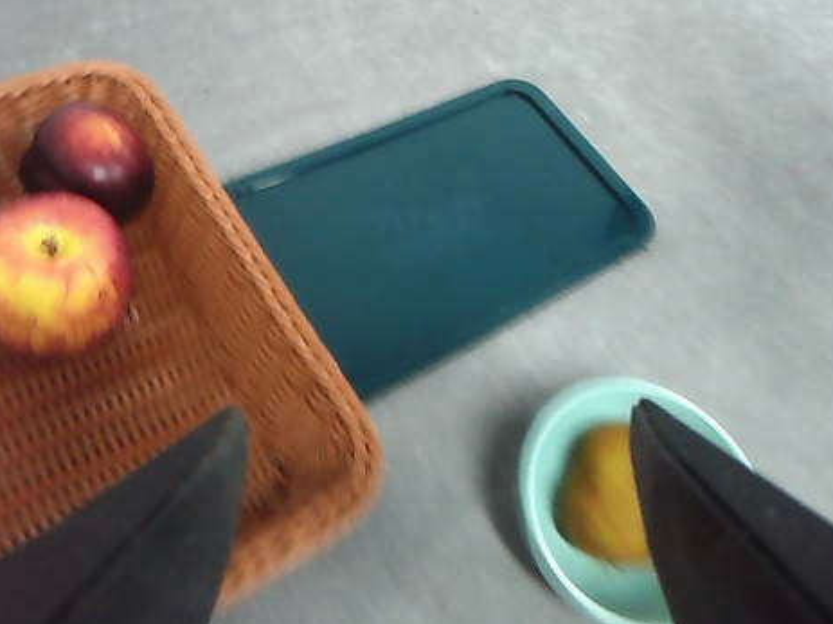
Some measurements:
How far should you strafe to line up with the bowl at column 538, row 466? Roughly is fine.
Right: 49 mm.
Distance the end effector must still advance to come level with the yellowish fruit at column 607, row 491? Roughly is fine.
222 mm.
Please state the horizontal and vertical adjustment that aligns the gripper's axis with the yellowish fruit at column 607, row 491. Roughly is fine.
Right: 79 mm, then down: 186 mm.
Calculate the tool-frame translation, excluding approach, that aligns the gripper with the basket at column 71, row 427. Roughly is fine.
Left: 178 mm, then down: 154 mm.
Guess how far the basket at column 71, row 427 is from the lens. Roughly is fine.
392 mm.
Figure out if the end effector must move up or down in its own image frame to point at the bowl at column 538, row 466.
Down.
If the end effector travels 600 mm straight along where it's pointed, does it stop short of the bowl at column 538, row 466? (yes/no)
No.
